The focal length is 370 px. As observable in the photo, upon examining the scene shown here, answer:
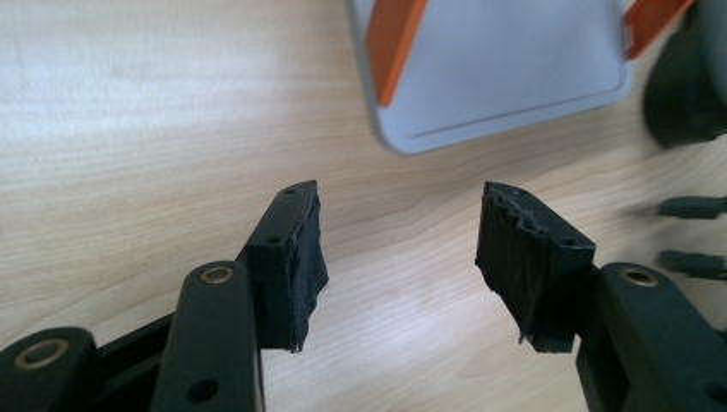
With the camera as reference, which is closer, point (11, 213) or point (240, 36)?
point (11, 213)

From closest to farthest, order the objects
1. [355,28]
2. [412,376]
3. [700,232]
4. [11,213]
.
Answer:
[11,213], [355,28], [412,376], [700,232]

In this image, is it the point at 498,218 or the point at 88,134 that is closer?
the point at 498,218

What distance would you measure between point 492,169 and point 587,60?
120mm

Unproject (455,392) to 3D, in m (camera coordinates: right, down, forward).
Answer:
(0.065, 0.132, 0.264)

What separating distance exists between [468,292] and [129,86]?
0.772 feet

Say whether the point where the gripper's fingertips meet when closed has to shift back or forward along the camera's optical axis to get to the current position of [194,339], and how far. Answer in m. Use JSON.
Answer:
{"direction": "back", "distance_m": 0.056}

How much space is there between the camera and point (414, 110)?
8.89 inches

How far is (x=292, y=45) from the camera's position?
200 mm

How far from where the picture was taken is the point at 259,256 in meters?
0.074

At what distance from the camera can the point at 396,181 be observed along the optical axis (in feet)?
0.764

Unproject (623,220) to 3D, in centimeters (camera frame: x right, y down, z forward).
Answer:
(23.5, 1.3, 33.4)

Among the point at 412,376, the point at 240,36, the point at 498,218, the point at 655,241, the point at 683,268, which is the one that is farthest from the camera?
the point at 655,241

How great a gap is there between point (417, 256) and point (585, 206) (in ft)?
0.554

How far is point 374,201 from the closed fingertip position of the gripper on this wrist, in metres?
0.116

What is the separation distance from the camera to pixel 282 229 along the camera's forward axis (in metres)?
0.079

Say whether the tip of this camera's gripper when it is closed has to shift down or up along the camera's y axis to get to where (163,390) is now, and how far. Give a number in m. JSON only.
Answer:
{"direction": "down", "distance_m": 0.022}

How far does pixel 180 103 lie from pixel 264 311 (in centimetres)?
14.2

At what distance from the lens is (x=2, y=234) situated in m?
0.156

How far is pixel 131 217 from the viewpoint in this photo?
174 mm

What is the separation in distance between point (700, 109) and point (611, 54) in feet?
0.301

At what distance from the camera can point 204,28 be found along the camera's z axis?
0.182 metres

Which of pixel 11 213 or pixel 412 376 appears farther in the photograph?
pixel 412 376

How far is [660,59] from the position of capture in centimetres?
33.2

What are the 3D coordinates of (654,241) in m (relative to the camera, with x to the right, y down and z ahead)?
(0.280, 0.034, 0.356)

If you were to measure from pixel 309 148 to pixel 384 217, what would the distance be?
6.3 cm

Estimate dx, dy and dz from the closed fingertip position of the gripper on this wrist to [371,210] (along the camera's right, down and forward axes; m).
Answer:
(-0.005, 0.000, 0.115)
